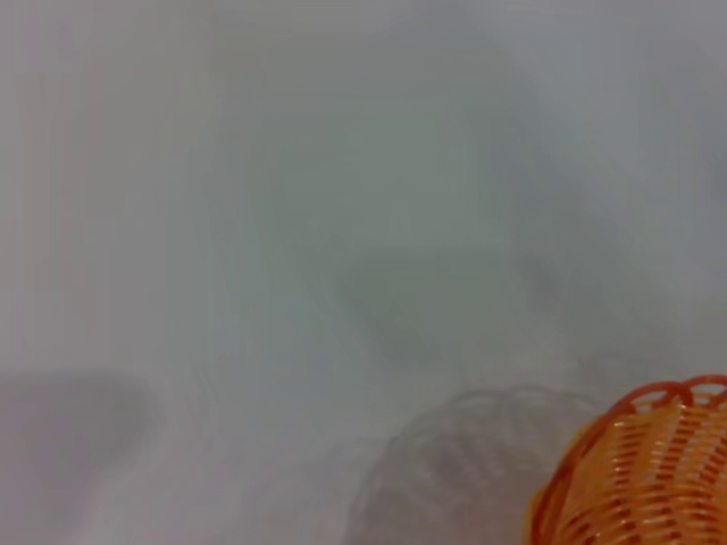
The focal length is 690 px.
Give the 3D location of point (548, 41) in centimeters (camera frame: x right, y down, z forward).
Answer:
(11.9, -14.5, 43.2)

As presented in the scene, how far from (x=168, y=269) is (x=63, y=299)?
41mm

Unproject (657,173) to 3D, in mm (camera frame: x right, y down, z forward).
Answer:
(178, -61, 414)

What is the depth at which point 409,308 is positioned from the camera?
0.315 m

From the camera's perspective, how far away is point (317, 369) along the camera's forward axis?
283mm

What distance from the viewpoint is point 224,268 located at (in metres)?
0.289

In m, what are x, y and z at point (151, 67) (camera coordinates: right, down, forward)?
(-0.097, -0.099, 0.330)

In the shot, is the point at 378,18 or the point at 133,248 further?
the point at 378,18

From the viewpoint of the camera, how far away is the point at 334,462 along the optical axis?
0.269 metres

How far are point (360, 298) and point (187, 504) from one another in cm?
11.0

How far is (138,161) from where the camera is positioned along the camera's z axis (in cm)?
30.1

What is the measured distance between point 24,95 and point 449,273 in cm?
20.8

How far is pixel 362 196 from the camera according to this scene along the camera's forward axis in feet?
1.095

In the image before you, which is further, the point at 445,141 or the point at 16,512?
the point at 445,141

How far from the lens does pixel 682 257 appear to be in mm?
391

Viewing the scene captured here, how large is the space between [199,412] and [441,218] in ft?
0.505

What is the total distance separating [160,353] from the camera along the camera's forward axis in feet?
0.890

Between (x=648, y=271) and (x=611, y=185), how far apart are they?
0.054 metres

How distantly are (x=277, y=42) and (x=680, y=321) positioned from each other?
0.257 m

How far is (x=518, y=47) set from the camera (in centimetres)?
42.2
